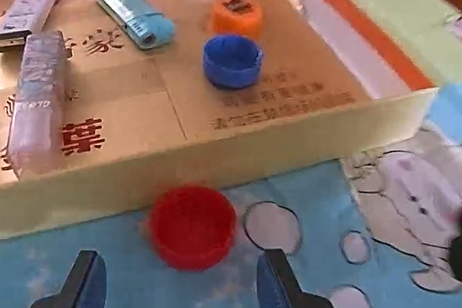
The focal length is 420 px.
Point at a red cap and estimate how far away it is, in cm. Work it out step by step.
Pixel: (194, 222)
Opposite edges: (149, 228), (235, 228)
Apparent size = 235 - 149 = 86 px
Real size ≈ 3.0 cm
Distance = focal length · real size / apparent size = 420 · 3.0 / 86 = 14.7 cm
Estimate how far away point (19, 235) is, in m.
0.15
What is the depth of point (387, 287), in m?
0.14
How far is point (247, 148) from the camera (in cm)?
15.3
